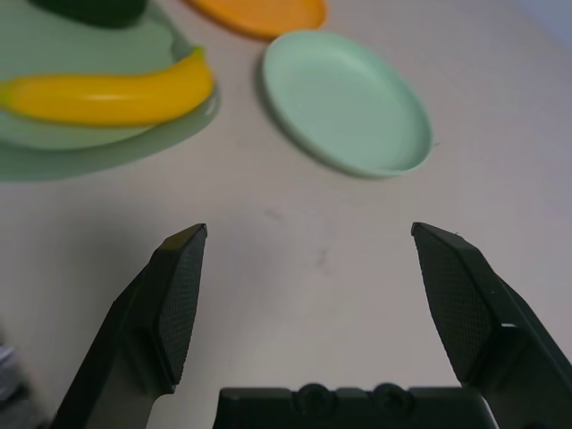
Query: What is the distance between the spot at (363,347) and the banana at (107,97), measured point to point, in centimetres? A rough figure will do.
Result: 25cm
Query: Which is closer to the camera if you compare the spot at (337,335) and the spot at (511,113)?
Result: the spot at (337,335)
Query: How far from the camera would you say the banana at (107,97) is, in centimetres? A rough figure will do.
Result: 24cm
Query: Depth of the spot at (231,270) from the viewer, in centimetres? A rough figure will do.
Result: 25cm
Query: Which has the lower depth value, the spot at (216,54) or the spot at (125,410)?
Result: the spot at (125,410)
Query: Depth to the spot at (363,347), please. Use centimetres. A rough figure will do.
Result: 26cm
